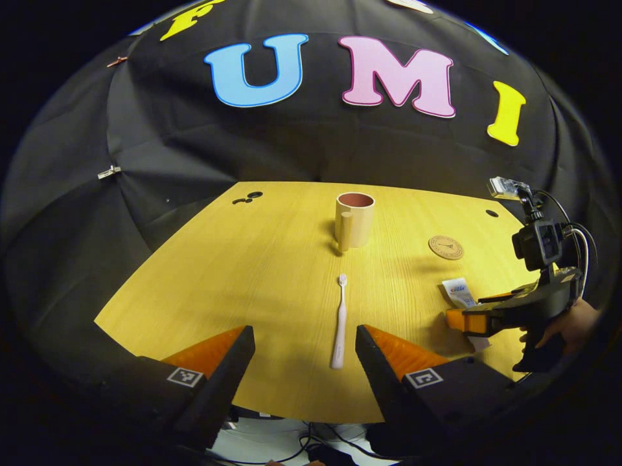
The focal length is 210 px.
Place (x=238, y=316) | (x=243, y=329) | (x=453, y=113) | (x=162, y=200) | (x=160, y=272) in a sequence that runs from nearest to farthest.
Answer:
(x=243, y=329) → (x=238, y=316) → (x=160, y=272) → (x=453, y=113) → (x=162, y=200)

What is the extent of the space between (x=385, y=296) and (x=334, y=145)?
50.6 centimetres

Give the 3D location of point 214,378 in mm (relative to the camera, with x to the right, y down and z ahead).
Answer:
(-47, 80, 69)

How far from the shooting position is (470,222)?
486 millimetres

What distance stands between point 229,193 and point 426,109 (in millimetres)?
712

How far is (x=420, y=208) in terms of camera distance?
0.550m

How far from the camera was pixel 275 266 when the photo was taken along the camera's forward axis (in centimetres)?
37.4

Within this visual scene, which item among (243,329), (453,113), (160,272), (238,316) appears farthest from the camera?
(453,113)

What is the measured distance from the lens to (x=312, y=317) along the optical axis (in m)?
0.279

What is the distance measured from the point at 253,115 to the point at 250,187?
29.3cm

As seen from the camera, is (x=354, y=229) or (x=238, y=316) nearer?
(x=238, y=316)

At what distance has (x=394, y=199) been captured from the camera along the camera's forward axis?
1.967ft

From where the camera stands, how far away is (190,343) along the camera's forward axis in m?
0.228

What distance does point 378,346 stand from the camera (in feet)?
0.354

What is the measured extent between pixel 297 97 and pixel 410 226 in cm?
50.9

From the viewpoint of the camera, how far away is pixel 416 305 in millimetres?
285

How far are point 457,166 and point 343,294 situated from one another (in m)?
0.626

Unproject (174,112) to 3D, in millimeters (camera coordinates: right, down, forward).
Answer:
(-478, -492, 495)

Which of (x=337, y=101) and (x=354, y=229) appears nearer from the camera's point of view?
(x=354, y=229)

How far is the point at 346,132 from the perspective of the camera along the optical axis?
54.3 cm

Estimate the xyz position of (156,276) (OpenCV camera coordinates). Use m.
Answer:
(-0.327, 0.101, 0.343)

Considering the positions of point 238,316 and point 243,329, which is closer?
point 243,329

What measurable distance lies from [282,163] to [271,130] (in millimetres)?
136
